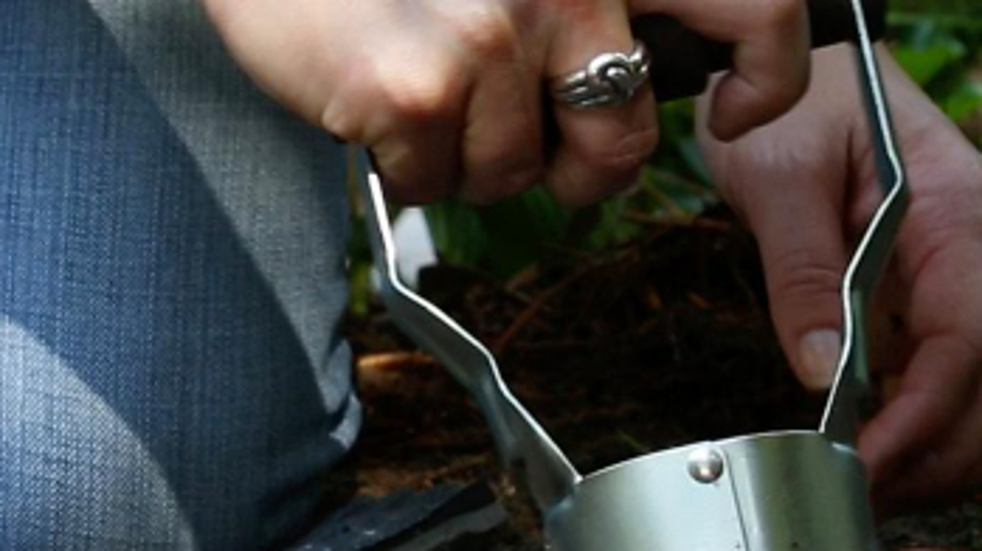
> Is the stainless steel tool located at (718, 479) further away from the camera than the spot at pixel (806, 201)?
No.
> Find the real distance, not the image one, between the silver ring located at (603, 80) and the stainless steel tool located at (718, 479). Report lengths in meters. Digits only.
0.096
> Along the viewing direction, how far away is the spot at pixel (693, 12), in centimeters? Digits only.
67.1
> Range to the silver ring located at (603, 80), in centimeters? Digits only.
66.5
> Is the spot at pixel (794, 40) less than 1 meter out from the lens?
Yes.
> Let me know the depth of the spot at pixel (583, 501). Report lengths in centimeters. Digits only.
64.7
